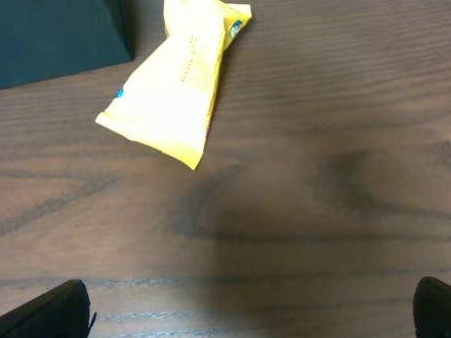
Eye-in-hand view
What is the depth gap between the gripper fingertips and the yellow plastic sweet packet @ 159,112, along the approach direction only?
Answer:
13.1 cm
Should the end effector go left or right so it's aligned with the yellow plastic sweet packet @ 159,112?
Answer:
left
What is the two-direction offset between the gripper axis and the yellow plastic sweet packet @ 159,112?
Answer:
left by 5.4 cm / up by 2.6 cm
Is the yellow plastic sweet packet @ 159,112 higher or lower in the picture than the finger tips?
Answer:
higher
